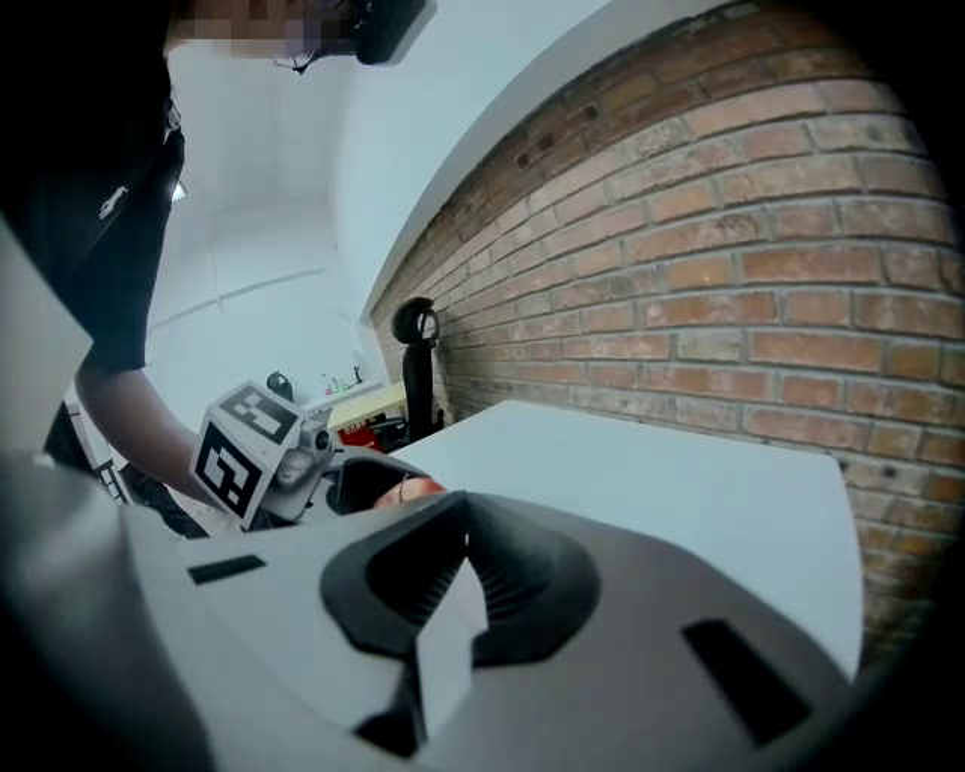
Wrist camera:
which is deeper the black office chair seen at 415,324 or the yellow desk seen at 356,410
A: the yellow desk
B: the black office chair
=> A
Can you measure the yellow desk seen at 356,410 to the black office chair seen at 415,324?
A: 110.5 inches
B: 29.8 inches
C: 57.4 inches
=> B
